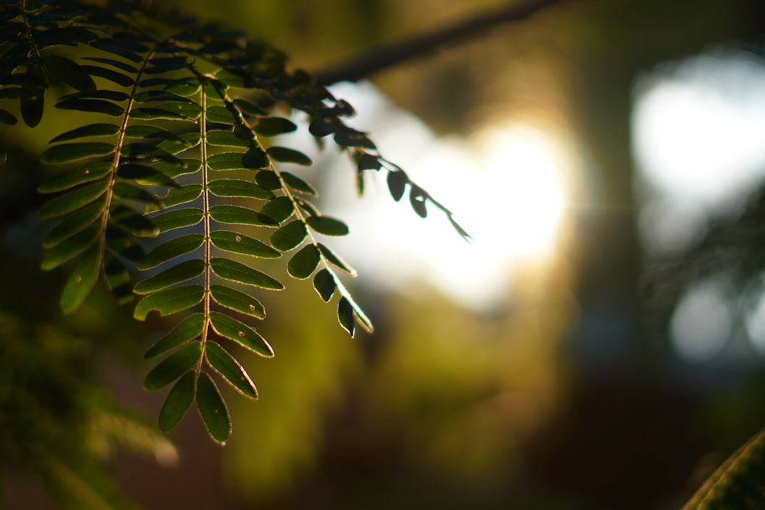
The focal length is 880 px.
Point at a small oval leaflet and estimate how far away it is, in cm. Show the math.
Pixel: (243, 274)
Endpoints: (209, 262), (283, 287)
Size in pixels = sqrt((283 - 209)^2 + (287 - 262)^2) = 78 px
Physical size: about 1.6 cm
Distance from the camera = focal length * physical size / size in pixels = 880 * 1.6 / 78 = 18.1 cm
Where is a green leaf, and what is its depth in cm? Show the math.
Pixel: (75, 152)
Endpoints: (40, 157), (114, 146)
Size in pixels = sqrt((114 - 40)^2 + (157 - 146)^2) = 75 px
Physical size: about 1.4 cm
Distance from the camera = focal length * physical size / size in pixels = 880 * 1.4 / 75 = 16.4 cm
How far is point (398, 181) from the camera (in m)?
0.178
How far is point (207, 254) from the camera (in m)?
0.175
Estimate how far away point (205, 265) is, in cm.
17.5
